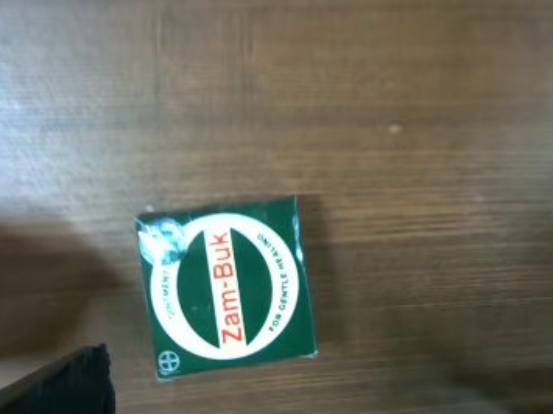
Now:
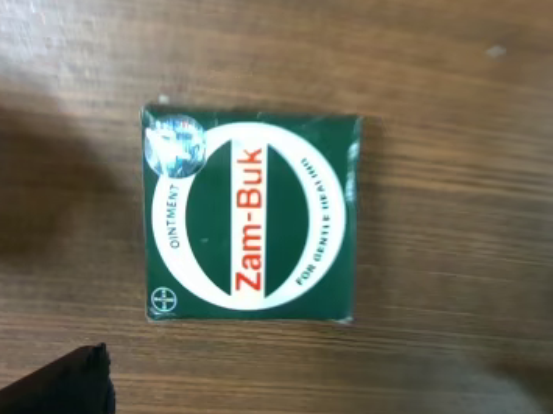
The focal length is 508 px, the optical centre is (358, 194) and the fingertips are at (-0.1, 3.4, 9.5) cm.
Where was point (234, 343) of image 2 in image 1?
[231, 395]
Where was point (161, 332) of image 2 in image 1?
[171, 396]
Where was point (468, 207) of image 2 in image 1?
[399, 250]
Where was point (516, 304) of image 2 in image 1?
[456, 322]
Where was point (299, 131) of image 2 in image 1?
[252, 214]
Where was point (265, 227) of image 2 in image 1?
[238, 290]
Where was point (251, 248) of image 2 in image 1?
[230, 308]
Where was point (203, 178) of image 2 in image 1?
[186, 261]
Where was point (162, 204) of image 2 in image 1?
[158, 286]
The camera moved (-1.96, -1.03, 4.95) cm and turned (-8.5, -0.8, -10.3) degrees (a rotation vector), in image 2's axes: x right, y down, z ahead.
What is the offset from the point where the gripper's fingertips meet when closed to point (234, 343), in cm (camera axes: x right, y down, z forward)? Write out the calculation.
Same point in image 1: (231, 395)
Lens distortion: small
Without the rotation = (231, 395) rotated by (8.5, 0.8, 10.3) degrees = (218, 288)
Shift in y = 288 - 343 = -55 px
Pixels from centre = 288 - 194 = 94 px
Depth = (focal length · move down - pixels from centre · move ahead) / shift = (508 · (-1.03) - 94 · 4.95) / (-55) = (-523.24 - 465.3) / (-55) = -988.54 / (-55) = 18.0 cm
Right of the camera = (x - centre x) · depth / focal length = (234 - 358) · 18.0 / 508 = -4.4 cm
Down from the camera = (y - centre y) · depth / focal length = (343 - 194) · 18.0 / 508 = 5.3 cm
From the fingertips = (right, down, depth) - fingertips = (-4.4, 5.3, 18.0) - (-0.1, 3.4, 9.5) = (-4.3, 1.9, 8.5) cm
Between the fingers? no
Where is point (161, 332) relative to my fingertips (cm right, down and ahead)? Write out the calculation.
Same point in image 1: (171, 396)
Lens distortion: small
Without the rotation = (171, 396) rotated by (8.5, 0.8, 10.3) degrees = (161, 279)
Shift in y = 279 - 332 = -53 px
Pixels from centre = 279 - 194 = 85 px
Depth = (focal length · move down - pixels from centre · move ahead) / shift = (508 · (-1.03) - 85 · 4.95) / (-53) = (-523.24 - 420.75) / (-53) = -943.99 / (-53) = 17.8 cm
Right of the camera = (x - centre x) · depth / focal length = (161 - 358) · 17.8 / 508 = -6.9 cm
Down from the camera = (y - centre y) · depth / focal length = (332 - 194) · 17.8 / 508 = 4.8 cm
From the fingertips = (right, down, depth) - fingertips = (-6.9, 4.8, 17.8) - (-0.1, 3.4, 9.5) = (-6.8, 1.4, 8.3) cm
Between the fingers? no
